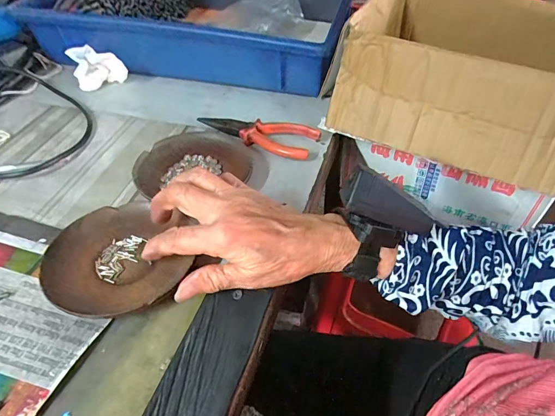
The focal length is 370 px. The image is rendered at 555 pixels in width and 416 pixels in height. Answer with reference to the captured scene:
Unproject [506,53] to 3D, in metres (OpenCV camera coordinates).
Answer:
(0.346, -0.231, 0.536)

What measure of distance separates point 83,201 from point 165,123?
0.478 ft

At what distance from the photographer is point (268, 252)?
0.268 metres

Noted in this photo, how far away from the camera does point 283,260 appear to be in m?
0.268

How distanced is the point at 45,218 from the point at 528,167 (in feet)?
1.553

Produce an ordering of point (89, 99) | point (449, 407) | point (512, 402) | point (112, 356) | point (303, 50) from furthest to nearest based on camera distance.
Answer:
point (89, 99), point (303, 50), point (449, 407), point (112, 356), point (512, 402)

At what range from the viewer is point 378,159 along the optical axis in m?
0.501

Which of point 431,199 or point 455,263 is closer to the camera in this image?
point 455,263

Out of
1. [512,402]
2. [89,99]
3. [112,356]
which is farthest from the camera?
[89,99]

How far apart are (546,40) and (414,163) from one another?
0.897 feet

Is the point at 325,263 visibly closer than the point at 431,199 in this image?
Yes

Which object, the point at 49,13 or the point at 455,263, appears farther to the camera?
the point at 49,13

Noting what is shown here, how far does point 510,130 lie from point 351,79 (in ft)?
0.597

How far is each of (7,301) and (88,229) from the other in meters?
0.077

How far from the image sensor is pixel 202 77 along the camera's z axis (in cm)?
55.6

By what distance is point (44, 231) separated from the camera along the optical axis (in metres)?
0.363

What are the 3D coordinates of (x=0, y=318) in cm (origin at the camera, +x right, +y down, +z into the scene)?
(-20.3, 8.4, 29.9)

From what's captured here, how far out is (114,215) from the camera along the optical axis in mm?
354

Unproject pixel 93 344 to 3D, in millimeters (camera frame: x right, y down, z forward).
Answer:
(-128, 98, 275)

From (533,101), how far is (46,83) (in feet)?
1.960

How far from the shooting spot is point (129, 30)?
534mm

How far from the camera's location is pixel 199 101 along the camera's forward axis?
52.7 centimetres

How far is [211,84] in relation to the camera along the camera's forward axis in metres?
0.554
